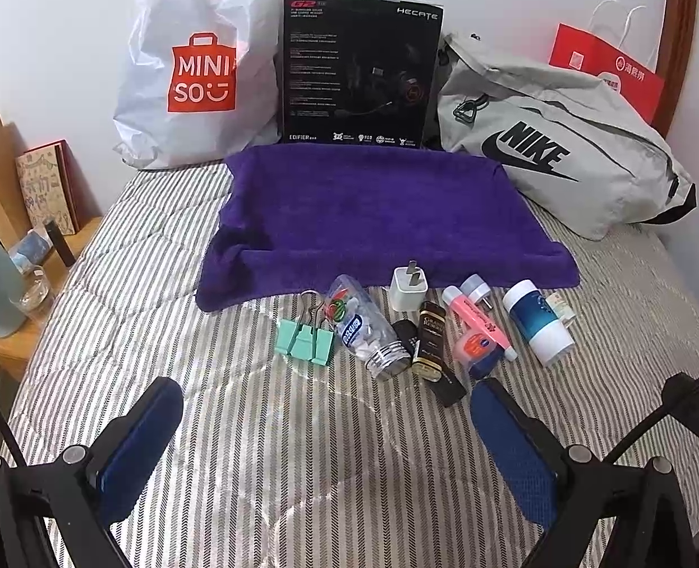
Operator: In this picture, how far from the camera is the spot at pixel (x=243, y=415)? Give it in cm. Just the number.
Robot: 22.0
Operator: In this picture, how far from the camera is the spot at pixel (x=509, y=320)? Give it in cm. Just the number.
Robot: 29.7
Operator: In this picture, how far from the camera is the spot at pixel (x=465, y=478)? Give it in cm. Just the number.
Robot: 19.8
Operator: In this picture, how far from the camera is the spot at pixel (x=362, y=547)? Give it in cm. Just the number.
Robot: 16.5
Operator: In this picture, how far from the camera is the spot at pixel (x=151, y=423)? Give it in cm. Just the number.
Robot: 7.9
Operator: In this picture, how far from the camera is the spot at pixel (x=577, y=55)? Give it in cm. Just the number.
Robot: 36.7
